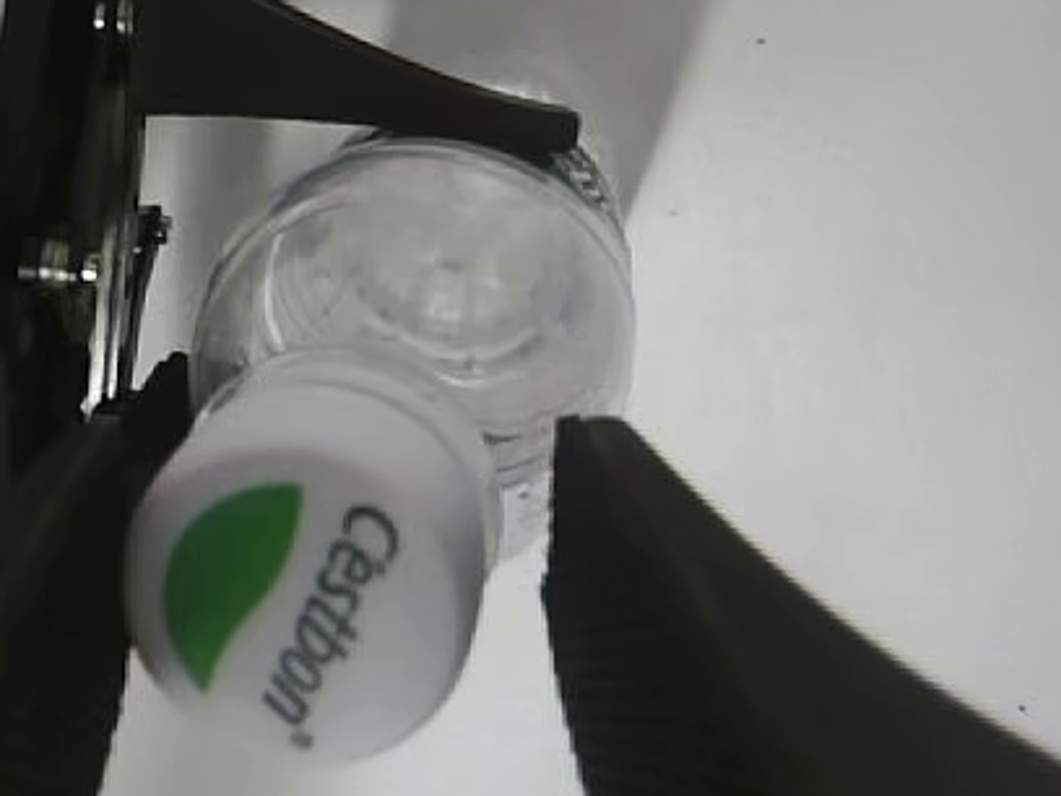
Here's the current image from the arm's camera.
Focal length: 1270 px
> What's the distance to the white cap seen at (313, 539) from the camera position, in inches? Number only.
3.9
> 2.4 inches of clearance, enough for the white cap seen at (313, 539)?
Yes
